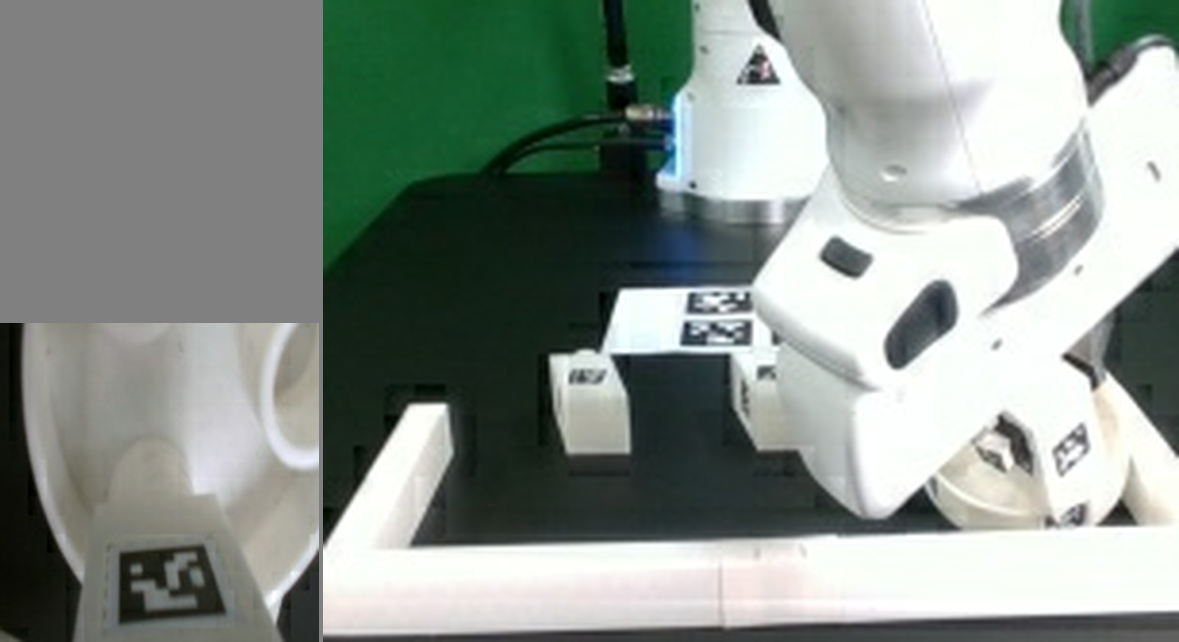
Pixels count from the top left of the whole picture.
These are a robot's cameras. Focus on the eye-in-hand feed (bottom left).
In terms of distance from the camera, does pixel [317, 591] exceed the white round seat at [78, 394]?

yes

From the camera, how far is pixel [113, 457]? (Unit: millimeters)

141 mm

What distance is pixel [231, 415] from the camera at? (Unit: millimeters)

151 mm

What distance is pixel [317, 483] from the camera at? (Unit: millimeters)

160 mm

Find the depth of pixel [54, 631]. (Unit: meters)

0.141 m

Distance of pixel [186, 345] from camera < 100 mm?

no

